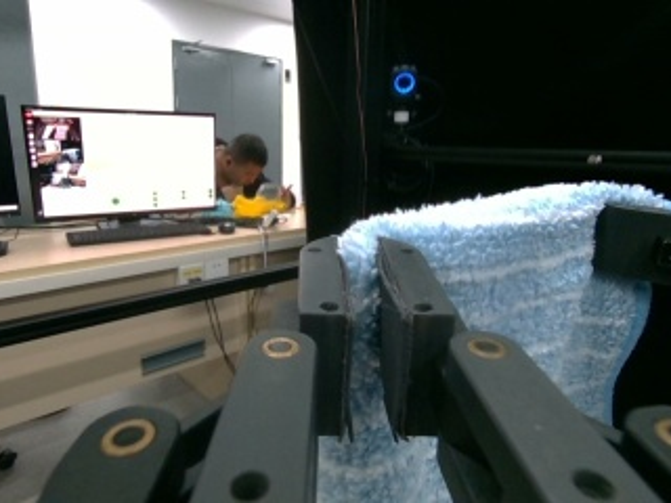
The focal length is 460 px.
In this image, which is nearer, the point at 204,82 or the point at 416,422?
the point at 416,422

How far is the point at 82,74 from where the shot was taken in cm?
358.3

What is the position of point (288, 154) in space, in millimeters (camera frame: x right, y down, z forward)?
(-561, -1145, 5324)

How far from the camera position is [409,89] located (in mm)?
1311

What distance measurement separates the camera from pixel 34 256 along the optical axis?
116.8cm

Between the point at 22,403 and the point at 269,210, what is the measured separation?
1057mm

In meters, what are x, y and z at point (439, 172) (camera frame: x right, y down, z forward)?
(0.298, -0.228, 1.334)

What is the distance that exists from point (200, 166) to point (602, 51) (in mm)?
1281

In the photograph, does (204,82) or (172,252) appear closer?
(172,252)

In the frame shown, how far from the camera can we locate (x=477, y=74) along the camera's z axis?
47.12 inches

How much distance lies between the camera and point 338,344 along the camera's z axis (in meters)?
0.081

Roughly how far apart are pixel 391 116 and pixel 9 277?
109.8 cm

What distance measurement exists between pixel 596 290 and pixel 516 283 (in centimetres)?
4.5

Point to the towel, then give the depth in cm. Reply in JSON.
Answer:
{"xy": [506, 283], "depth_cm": 14.0}

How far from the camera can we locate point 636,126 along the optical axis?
96.7cm

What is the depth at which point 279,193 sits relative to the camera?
206.9cm

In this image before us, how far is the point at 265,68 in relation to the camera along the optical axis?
16.206 ft

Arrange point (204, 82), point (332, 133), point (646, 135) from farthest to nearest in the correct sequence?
point (204, 82), point (332, 133), point (646, 135)
